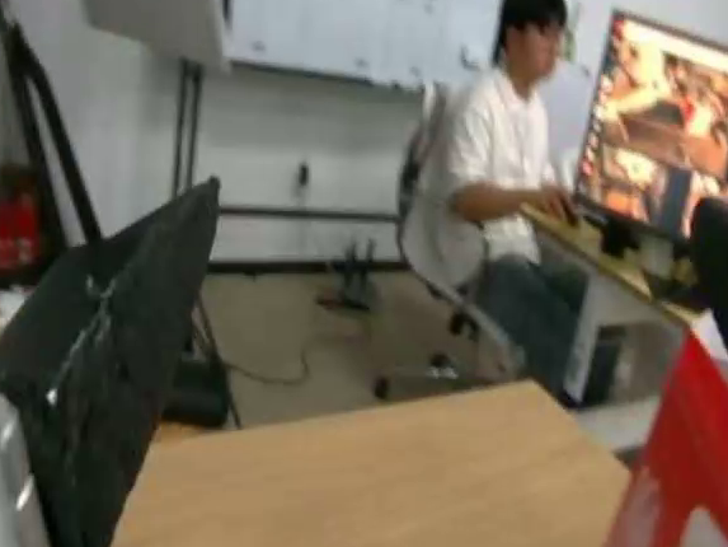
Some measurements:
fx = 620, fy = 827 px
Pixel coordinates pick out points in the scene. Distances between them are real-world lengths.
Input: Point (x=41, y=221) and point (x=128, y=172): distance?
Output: 0.41 m
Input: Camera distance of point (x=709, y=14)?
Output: 3.93 m
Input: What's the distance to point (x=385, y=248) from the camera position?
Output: 3.48 m
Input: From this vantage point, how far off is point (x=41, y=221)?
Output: 2.45 m
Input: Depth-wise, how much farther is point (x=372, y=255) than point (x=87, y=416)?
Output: 3.32 m
